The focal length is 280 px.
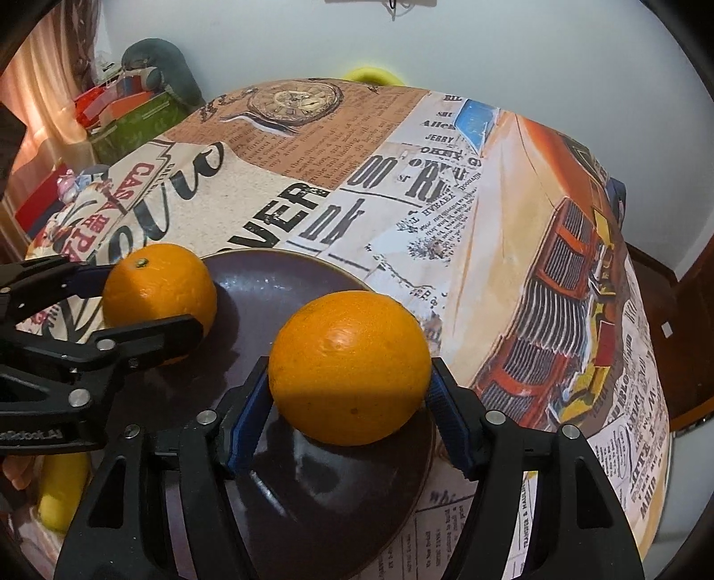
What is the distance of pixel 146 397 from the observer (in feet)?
0.40

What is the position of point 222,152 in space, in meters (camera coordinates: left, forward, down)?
(0.137, 0.247, -0.155)

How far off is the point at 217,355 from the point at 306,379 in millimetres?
80

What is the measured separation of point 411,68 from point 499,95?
1.150 feet

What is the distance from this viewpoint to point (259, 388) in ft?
0.30

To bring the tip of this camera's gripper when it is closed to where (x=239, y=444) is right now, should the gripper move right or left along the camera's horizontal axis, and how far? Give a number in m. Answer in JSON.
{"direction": "left", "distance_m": 0.033}

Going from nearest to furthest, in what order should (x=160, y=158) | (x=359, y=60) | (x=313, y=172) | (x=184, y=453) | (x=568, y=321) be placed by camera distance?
(x=184, y=453)
(x=568, y=321)
(x=313, y=172)
(x=160, y=158)
(x=359, y=60)

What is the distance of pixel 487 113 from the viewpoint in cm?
27.1

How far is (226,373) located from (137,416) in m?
0.07

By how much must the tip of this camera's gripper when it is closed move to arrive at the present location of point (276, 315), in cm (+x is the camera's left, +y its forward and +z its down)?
(4.2, 2.0, -2.6)

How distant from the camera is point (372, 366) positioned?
3.34 inches

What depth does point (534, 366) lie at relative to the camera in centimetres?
12.8

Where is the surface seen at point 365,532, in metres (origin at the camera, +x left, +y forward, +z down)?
(-0.007, 0.084, 0.100)

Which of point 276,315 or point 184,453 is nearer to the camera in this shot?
point 184,453

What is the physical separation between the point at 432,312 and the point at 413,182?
12.7cm

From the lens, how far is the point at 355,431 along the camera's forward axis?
9.0cm

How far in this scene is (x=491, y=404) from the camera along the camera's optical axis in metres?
0.12

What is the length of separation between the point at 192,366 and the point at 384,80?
1116mm

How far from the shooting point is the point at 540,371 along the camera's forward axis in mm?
126

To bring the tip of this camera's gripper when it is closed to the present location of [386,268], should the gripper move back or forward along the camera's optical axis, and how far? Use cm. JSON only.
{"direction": "forward", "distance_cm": 4.7}

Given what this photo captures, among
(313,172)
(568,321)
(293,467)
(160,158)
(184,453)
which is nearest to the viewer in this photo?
(184,453)

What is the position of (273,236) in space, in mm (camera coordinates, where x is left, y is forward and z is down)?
(57, 199, -44)

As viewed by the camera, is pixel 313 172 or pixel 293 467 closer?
pixel 293 467

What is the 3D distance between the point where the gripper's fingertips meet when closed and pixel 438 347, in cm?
4.8

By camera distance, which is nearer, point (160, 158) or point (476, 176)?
point (476, 176)

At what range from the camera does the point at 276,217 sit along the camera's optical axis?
209 millimetres

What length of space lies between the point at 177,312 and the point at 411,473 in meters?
0.12
